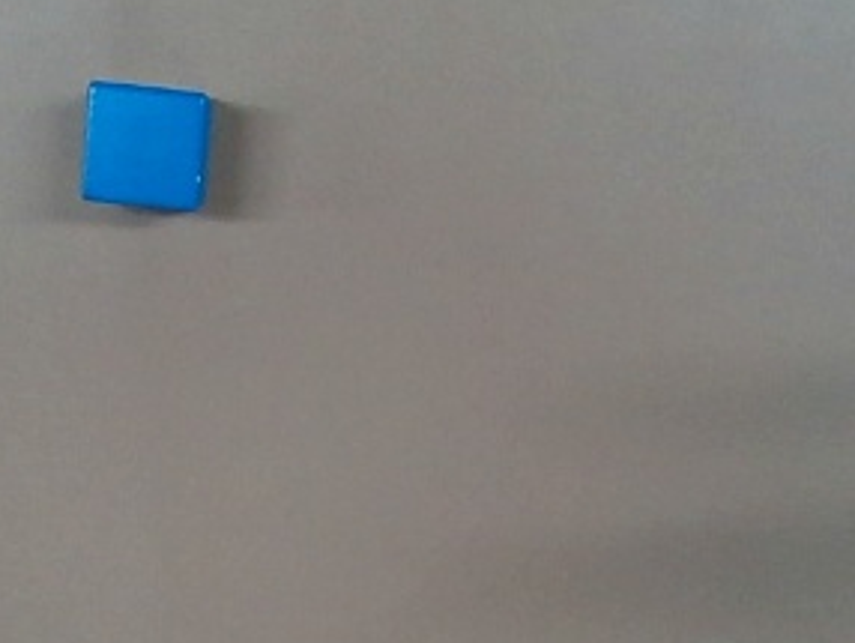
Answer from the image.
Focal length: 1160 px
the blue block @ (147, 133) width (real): 5.0 centimeters.
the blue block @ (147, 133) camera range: 48.3 centimeters.
